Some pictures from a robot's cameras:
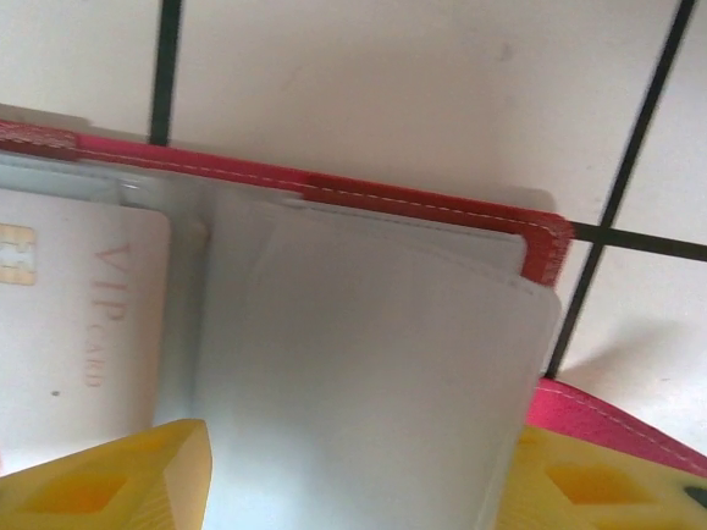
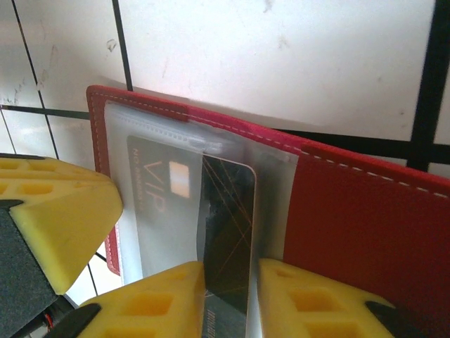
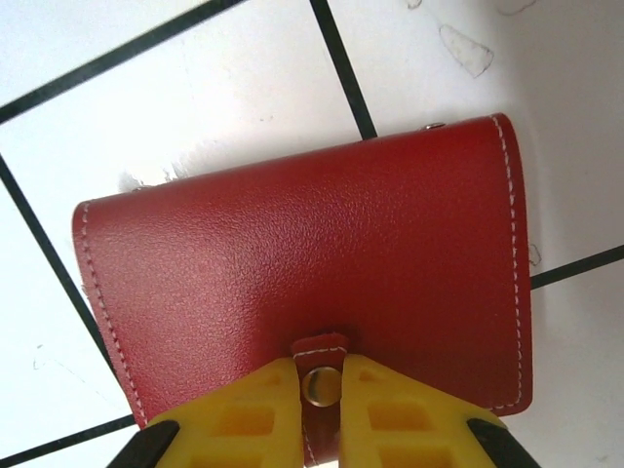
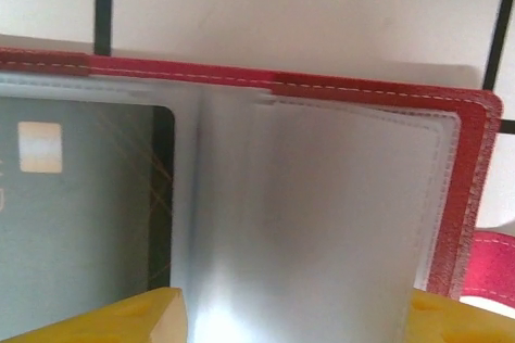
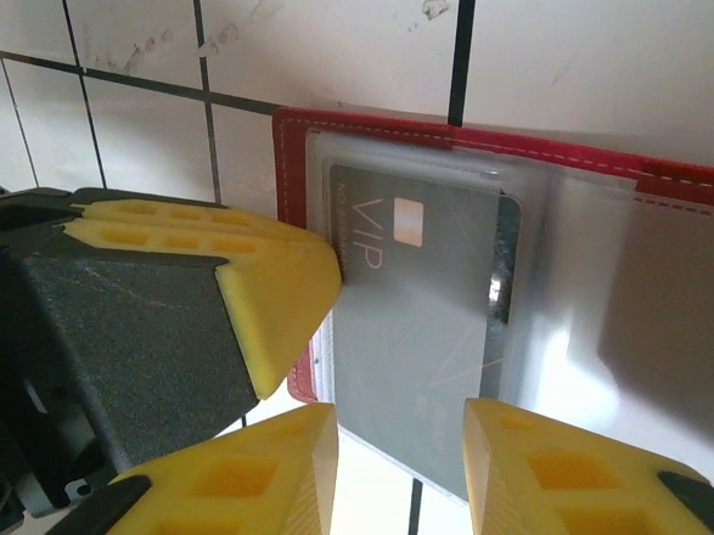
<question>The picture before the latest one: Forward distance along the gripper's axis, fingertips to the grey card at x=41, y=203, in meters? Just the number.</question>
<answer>0.014</answer>
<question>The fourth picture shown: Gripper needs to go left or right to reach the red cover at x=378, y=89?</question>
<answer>right</answer>
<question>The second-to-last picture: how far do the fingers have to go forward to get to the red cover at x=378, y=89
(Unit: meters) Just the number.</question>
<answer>0.031</answer>
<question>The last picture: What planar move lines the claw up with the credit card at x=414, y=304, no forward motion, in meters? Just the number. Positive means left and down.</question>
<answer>-0.004, -0.003</answer>
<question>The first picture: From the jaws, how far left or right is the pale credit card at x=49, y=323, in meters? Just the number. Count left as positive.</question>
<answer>0.055</answer>
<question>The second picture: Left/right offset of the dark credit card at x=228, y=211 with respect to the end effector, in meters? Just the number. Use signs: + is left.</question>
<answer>0.001</answer>
